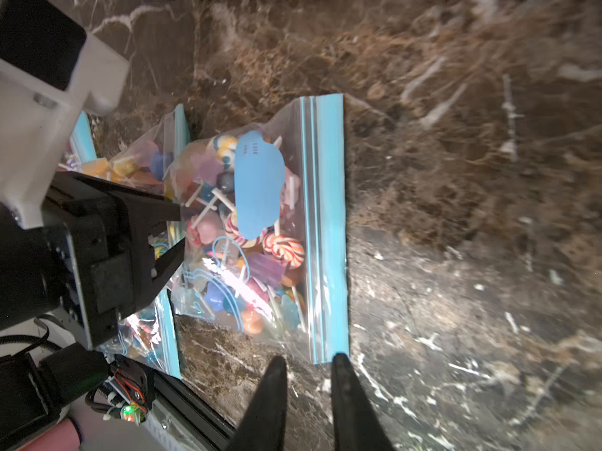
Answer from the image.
Q: my fingertips and the bag at (261,288): how far apart? Measure in cm. Number only.
A: 8.0
